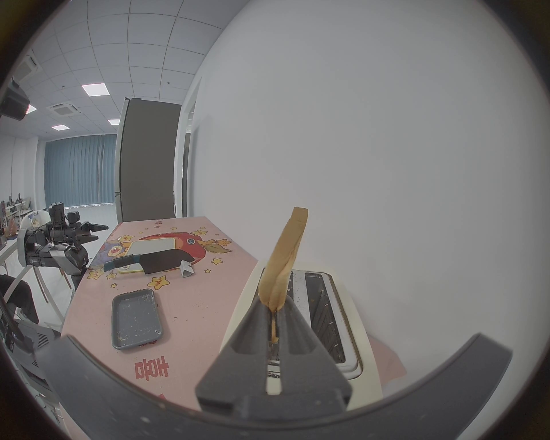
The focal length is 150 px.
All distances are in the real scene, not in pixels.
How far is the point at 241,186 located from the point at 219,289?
39.2 centimetres

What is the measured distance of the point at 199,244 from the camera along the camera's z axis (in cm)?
59.4

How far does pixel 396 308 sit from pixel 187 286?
0.482m

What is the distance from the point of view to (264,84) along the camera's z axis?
1.444 feet

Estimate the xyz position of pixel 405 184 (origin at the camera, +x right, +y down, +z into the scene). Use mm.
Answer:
(214, -57, 192)

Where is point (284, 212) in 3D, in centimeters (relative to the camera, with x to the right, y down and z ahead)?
(2.5, -2.0, 41.3)

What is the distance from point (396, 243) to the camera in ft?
0.679

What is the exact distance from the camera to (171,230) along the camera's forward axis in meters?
0.705

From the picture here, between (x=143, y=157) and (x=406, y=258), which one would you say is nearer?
(x=406, y=258)

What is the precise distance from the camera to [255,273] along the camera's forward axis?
197 millimetres

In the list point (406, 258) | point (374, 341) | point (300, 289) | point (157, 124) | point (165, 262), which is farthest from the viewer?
point (157, 124)

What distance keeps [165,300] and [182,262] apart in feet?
0.453

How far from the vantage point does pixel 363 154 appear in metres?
0.242

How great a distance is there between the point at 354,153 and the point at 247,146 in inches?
16.59

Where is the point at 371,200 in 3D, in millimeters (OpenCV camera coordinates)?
(175, -35, 239)

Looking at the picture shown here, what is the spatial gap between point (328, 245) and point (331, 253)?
0.059ft

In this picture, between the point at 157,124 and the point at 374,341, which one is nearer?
the point at 374,341

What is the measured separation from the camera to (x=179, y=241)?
59.7 centimetres

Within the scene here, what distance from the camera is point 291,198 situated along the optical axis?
0.389 m

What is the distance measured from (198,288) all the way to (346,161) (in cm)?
46.3

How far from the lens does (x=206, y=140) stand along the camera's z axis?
0.958 m

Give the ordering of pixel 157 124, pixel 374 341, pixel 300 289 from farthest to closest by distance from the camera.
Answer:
pixel 157 124 → pixel 374 341 → pixel 300 289

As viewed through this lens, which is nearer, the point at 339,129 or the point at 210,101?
the point at 339,129
